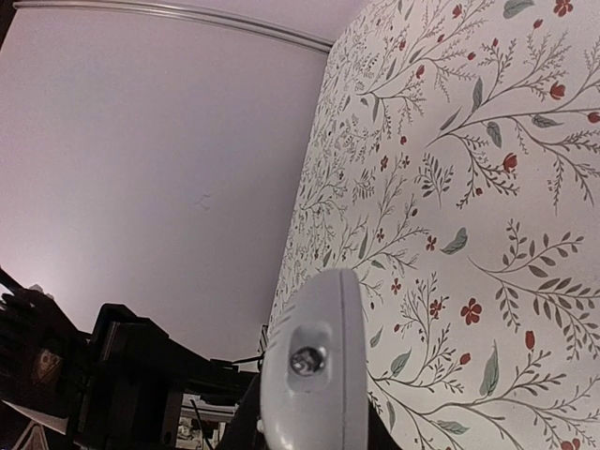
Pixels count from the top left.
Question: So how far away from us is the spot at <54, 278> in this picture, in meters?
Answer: 0.649 meters

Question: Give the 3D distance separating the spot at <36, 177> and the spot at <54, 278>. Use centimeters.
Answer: 26.4 centimeters

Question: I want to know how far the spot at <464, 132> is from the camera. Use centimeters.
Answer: 20.8 centimeters

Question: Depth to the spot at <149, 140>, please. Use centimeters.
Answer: 67.8 centimeters

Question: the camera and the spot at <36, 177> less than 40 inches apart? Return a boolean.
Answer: True

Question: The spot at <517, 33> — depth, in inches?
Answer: 6.1 inches

